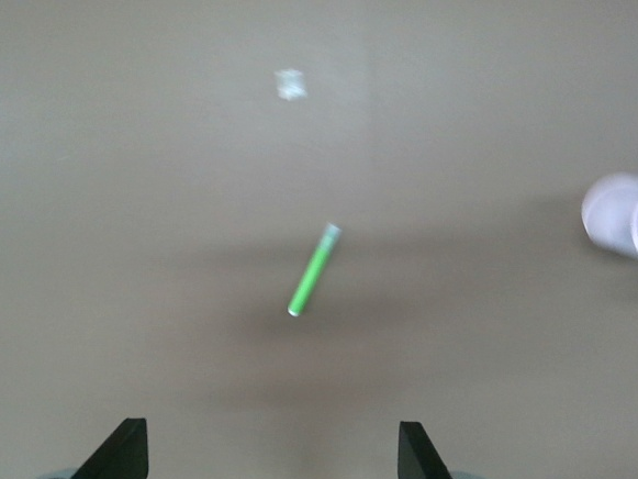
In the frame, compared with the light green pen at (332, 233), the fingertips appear lower.
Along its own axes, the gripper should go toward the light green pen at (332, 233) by 5 cm to the right and 7 cm up.
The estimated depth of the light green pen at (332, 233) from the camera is 55 cm.
